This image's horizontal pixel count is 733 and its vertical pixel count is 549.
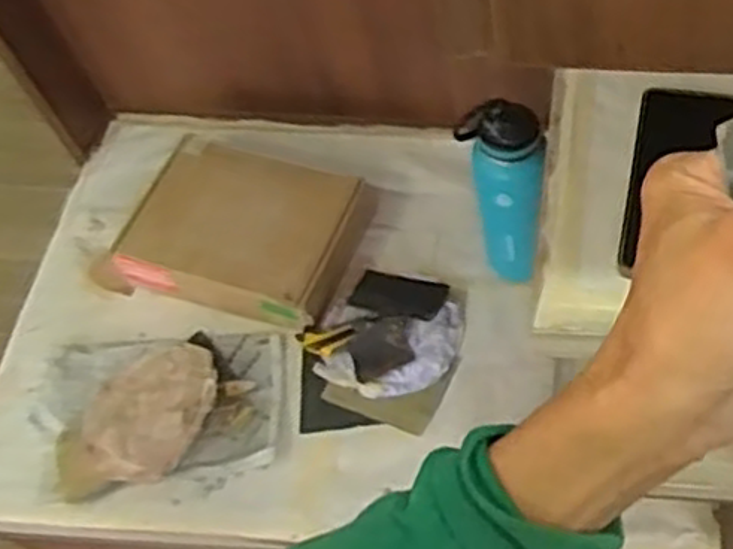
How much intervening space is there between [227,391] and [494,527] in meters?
0.902

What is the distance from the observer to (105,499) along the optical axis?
1.255 meters

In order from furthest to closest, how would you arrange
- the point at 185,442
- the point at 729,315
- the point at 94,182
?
the point at 94,182, the point at 185,442, the point at 729,315

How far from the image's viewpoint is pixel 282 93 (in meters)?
1.352

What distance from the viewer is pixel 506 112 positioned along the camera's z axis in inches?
41.09

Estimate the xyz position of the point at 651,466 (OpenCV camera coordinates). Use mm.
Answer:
(94, 64, 307)

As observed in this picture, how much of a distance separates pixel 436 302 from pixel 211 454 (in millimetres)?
342

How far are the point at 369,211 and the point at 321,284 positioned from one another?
0.456 ft

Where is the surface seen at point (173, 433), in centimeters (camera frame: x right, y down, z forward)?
(-21.4, 18.6, 120.2)

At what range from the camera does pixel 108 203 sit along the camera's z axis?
1.448 meters

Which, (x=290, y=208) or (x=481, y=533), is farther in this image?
(x=290, y=208)

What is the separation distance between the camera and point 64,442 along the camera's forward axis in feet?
4.041

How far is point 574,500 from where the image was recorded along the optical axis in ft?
1.062

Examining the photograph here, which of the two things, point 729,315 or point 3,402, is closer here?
point 729,315

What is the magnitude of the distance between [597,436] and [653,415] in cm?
2.1

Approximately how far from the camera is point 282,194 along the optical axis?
1279mm

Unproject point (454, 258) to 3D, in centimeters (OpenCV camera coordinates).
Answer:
(11.9, -2.0, 127.7)

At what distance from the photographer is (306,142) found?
1354mm

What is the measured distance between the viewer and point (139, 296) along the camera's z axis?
1316 mm

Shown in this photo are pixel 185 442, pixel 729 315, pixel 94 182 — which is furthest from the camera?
pixel 94 182

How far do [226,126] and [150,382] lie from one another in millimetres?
377

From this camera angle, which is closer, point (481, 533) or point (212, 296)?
point (481, 533)

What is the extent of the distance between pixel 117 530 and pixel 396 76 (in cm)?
66.0
